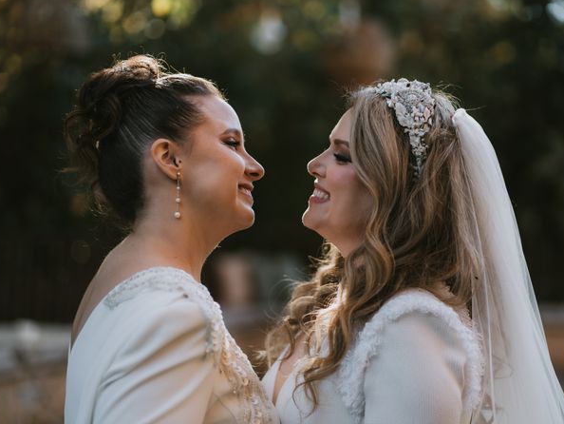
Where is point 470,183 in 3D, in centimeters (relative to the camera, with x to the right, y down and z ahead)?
(65, -10, 306)

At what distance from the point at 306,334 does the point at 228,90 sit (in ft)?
25.4

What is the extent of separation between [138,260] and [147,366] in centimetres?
41

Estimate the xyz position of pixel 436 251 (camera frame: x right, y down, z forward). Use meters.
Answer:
(0.51, 0.13, 2.93)

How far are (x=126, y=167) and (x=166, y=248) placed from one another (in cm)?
28

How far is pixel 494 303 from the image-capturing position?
3.04 metres

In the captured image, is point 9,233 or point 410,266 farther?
point 9,233

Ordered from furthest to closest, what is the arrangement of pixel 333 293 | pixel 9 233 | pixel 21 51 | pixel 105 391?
pixel 9 233, pixel 21 51, pixel 333 293, pixel 105 391

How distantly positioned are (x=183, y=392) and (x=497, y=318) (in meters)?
1.22

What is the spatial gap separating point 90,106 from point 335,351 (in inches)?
43.3

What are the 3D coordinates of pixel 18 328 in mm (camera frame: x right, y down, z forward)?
(-2078, 917, 7027)

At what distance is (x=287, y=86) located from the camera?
12.0 m

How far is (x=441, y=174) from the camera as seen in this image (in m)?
3.01

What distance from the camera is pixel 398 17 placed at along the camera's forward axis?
12.0 meters

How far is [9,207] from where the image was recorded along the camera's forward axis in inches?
403

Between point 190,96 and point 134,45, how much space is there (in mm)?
6198

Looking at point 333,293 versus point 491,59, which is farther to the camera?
point 491,59

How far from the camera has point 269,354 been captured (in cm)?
358

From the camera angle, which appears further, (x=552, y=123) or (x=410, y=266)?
(x=552, y=123)

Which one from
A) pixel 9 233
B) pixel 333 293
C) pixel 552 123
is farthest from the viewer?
pixel 552 123

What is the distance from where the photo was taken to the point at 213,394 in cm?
255

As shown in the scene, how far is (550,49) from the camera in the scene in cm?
1159

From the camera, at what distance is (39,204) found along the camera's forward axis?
10.4 metres
